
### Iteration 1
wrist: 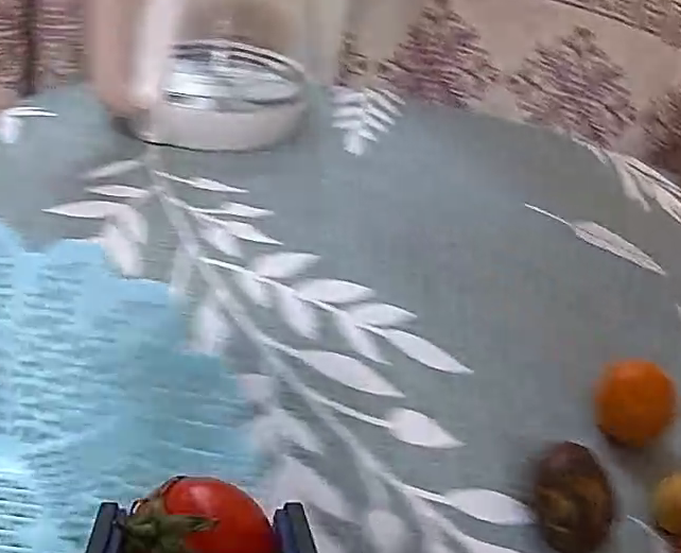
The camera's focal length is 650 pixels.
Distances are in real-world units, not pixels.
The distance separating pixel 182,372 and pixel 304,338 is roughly 97 millimetres.

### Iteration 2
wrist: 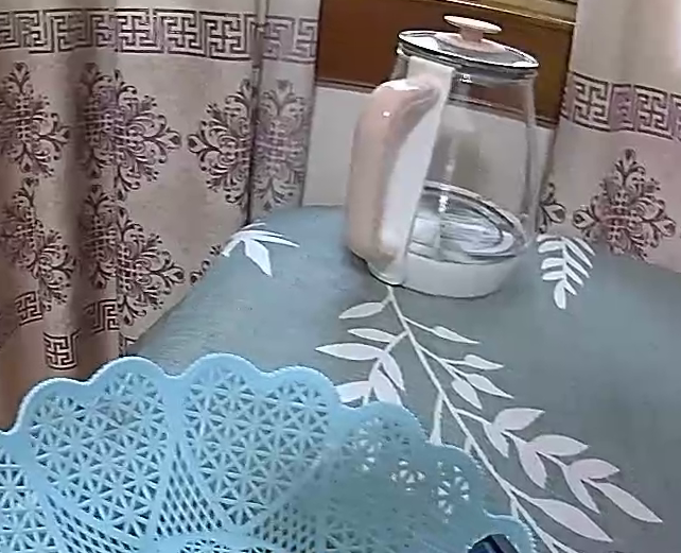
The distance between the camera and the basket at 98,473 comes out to 246 millimetres.
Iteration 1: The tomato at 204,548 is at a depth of 99 millimetres.

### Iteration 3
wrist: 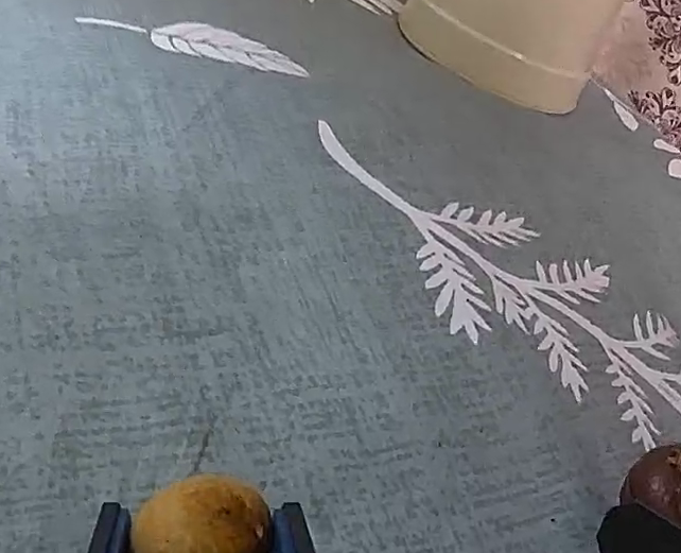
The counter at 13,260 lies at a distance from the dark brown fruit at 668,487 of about 184 millimetres.
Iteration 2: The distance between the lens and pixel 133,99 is 666 millimetres.
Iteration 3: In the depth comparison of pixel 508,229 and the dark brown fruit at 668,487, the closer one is the dark brown fruit at 668,487.
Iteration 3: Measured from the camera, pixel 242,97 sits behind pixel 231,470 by 114 millimetres.
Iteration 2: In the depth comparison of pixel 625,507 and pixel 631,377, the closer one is pixel 625,507.
